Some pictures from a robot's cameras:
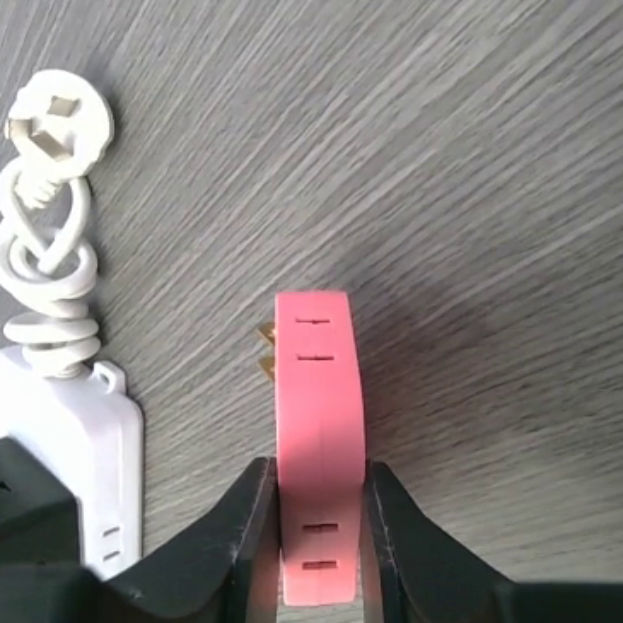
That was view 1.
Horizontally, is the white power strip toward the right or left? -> Left
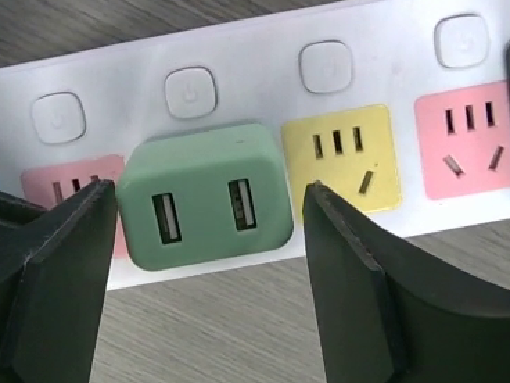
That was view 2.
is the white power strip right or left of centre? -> Right
